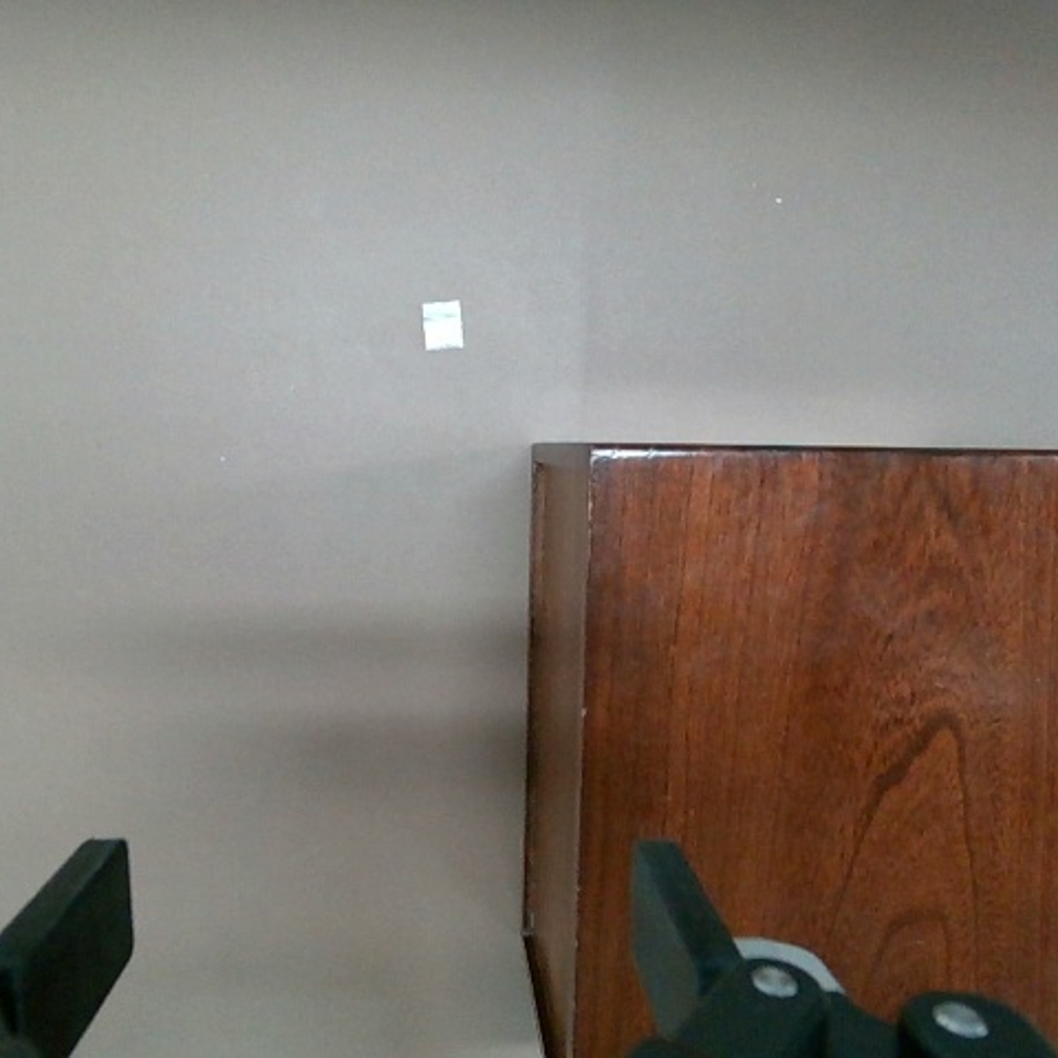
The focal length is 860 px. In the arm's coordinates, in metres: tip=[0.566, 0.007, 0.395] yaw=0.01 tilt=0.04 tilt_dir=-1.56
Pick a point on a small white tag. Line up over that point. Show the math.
Small white tag: pixel (441, 314)
Spot straight below the gripper: (421, 555)
Offset right in the picture ≈ 0.016 m
Offset up in the picture ≈ 0.154 m
Picture right, in the arm's axes = (cos(yaw), sin(yaw)) = (cos(0.01), sin(0.01)) = (1.000, 0.010)
Picture up, in the arm's axes = (-sin(yaw), cos(yaw)) = (-0.010, 1.000)
Move = offset right × picture right + offset up × picture up = 0.016 × (1.000, 0.010) + 0.154 × (-0.010, 1.000) = (0.014, 0.154) m
Goal = tip + move = (0.566, 0.007) + (0.014, 0.154) = (0.580, 0.161) m
Distance to move = √(0.014² + 0.154²) = 0.155 m
Lined up before moving (within 0.02 m)? 0.155 ≥ 0.02, so no
